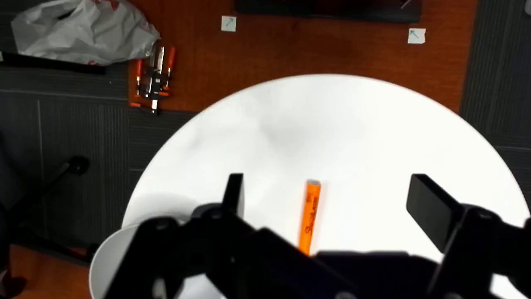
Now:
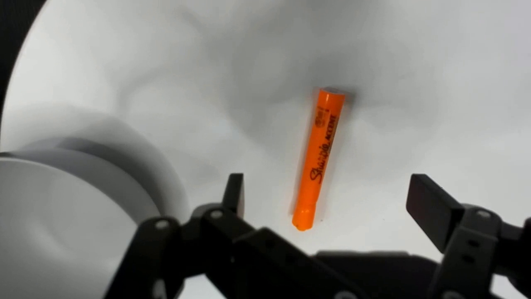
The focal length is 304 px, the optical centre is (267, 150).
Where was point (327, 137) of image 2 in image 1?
[313, 208]
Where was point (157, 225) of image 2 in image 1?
on the gripper
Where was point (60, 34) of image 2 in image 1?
[172, 158]
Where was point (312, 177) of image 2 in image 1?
[306, 231]
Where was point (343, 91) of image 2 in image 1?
[320, 183]
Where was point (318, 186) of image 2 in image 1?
[310, 237]
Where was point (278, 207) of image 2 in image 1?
hidden
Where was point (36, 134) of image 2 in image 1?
[148, 210]
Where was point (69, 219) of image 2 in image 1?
hidden
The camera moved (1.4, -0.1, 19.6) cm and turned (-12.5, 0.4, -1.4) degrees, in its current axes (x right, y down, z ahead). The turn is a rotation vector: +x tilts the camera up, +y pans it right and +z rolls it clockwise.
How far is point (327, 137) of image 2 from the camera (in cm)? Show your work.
Same point in image 1: (313, 208)
Lens distortion: small
Without the rotation = (313, 208) rotated by (12.5, -0.4, 1.4) degrees = (309, 142)
Disparity in x = 309 - 327 = -18 px
Pixels from centre = 309 - 267 = 42 px
Depth = (focal length * move right - pixels from centre * move ahead) / disparity = (304 * 1.4 - 42 * 19.6) / (-18) = (425.6 - 823.2) / (-18) = -397.6 / (-18) = 22.1 cm
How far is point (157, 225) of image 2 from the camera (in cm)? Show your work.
Same point in image 1: it moves with the camera, so can't triangulate
Depth ≈ 10.6 cm
